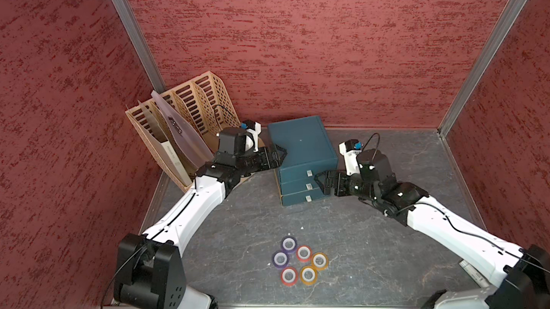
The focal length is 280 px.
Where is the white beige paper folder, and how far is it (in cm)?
(161, 137), 79.4 cm
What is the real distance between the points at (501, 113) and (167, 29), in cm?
115.1
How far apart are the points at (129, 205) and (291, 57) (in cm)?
75.3
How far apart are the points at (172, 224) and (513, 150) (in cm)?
99.1
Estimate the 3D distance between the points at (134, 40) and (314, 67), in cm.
61.9
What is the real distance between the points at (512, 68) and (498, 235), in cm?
55.3
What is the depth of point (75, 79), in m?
0.698
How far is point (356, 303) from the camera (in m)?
0.797
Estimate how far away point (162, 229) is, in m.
0.464
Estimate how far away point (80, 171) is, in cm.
71.4
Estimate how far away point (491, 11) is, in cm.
87.9
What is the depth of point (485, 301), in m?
0.493
